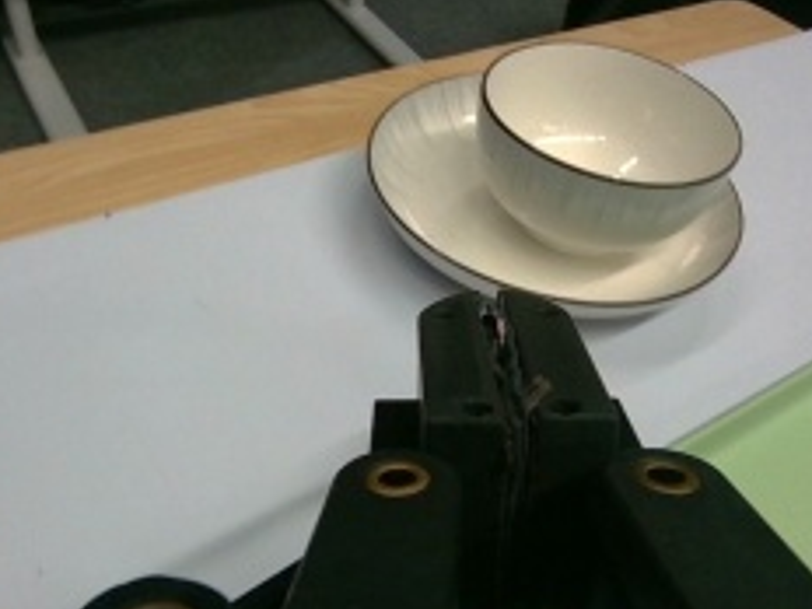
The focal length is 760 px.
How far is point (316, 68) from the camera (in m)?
1.71
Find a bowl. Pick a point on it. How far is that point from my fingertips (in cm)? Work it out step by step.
Where the fingertips would meet: pixel (481, 383), depth ≈ 11.4 cm
Bowl: pixel (610, 138), depth ≈ 37.6 cm
Forward = object depth - fingertip depth = 37.6 - 11.4 = 26.2 cm
Right of the fingertips ≈ 8.6 cm
Down from the fingertips ≈ -10.4 cm
Straight-line distance = sqrt(forward^2 + right^2 + down^2) = sqrt(26.2^2 + 8.6^2 + (-10.4)^2) = 29.5 cm
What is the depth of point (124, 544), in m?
0.25
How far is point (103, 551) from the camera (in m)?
0.24
